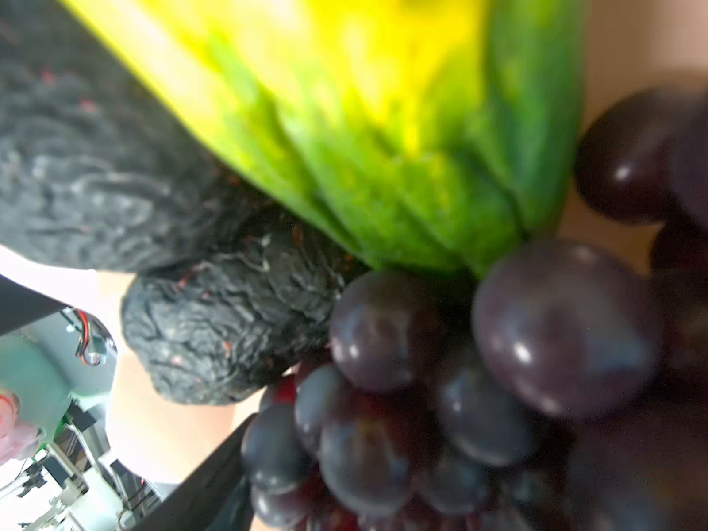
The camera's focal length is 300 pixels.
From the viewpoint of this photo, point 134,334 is 79 mm away.
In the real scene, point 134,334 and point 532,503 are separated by 99 mm, point to point.
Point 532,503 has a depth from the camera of 61 mm.
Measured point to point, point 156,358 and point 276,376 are 29 mm apart.
